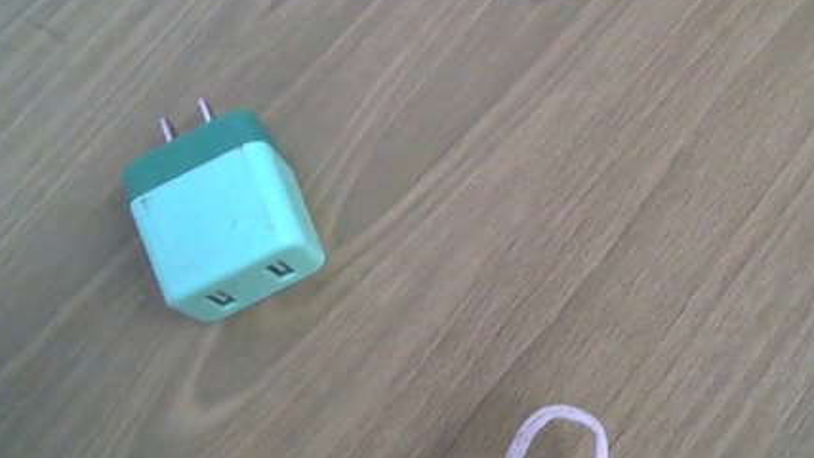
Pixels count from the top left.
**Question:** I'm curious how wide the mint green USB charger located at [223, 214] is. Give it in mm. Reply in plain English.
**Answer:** To grasp the mint green USB charger located at [223, 214], the gripper must open about 44 millimetres.

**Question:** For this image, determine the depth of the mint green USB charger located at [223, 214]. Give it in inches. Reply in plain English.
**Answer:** Looking through the camera, the mint green USB charger located at [223, 214] is about 7.7 inches away.

